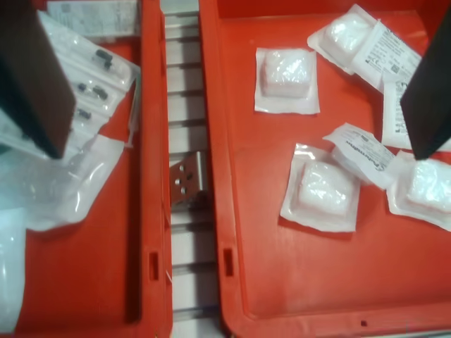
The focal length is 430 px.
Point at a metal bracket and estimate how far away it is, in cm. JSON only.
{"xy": [189, 179], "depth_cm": 40.6}
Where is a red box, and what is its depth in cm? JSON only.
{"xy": [282, 268], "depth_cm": 39.7}
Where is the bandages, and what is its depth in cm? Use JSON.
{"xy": [286, 73], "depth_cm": 46.3}
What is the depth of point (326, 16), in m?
0.536
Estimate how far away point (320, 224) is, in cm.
41.0
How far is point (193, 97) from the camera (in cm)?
48.2
